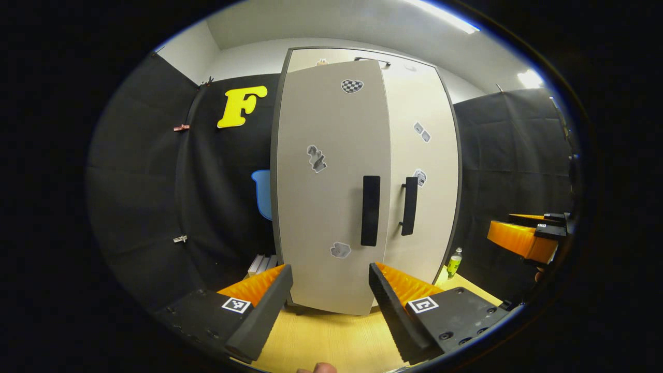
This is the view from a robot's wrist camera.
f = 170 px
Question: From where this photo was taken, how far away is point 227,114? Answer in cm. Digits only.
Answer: 80.9

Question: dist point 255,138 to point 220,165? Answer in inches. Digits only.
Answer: 11.2

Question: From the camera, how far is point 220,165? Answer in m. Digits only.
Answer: 0.829

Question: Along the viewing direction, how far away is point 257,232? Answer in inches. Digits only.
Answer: 36.1

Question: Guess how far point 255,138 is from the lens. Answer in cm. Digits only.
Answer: 87.7

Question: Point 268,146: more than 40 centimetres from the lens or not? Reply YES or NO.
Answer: YES

